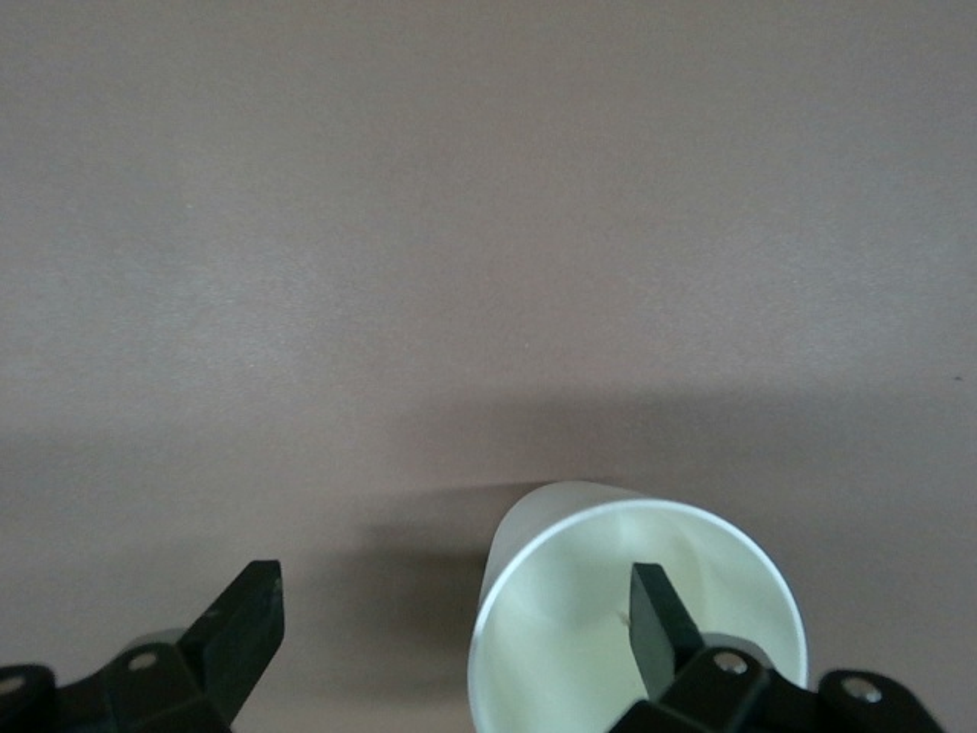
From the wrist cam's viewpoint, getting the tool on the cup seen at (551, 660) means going down.
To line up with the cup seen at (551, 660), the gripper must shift right.
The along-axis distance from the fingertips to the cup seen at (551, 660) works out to 0.03 metres.
